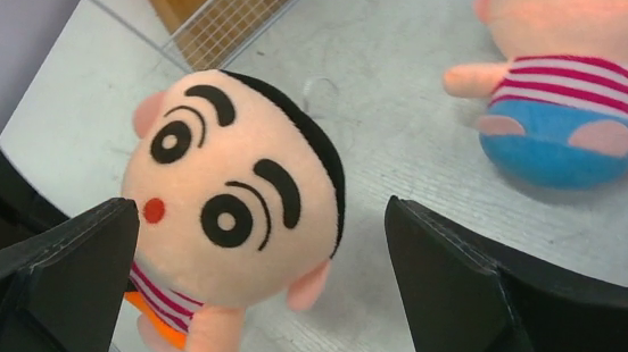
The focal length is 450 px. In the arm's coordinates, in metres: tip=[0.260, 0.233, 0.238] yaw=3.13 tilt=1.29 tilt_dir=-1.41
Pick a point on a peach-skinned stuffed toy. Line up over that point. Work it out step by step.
Peach-skinned stuffed toy: at (553, 128)
Going straight down, the gripper lands at: (318, 229)
Gap right in the picture ≈ 0.105 m
Gap up in the picture ≈ 0.068 m
Picture right, in the arm's axes = (cos(yaw), sin(yaw)) = (cos(3.13), sin(3.13)) = (-1.000, 0.012)
Picture up, in the arm's axes = (-sin(yaw), cos(yaw)) = (-0.012, -1.000)
Move = gap right × picture right + gap up × picture up = 0.105 × (-1.000, 0.012) + 0.068 × (-0.012, -1.000) = (-0.106, -0.067) m
Target = tip + move = (0.260, 0.233) + (-0.106, -0.067) = (0.154, 0.166) m
Distance to move = √((-0.106)² + (-0.067)²) = 0.125 m
Already lined up (within 0.02 m)? 0.125 ≥ 0.02, so no
